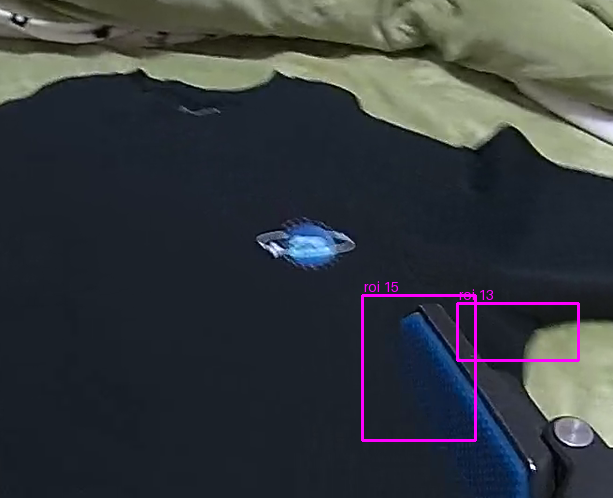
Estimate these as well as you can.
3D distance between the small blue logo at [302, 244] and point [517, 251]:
18.1 centimeters
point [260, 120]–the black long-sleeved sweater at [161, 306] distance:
23.8 centimeters
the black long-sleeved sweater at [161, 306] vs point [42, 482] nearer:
point [42, 482]
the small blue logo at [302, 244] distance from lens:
45.0 centimeters
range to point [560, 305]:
42.0 centimeters
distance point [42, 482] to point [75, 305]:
13.5 centimeters
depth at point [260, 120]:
55.2 centimeters
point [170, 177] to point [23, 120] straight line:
18.1 centimeters
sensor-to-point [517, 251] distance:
46.1 centimeters
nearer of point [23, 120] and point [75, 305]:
point [75, 305]
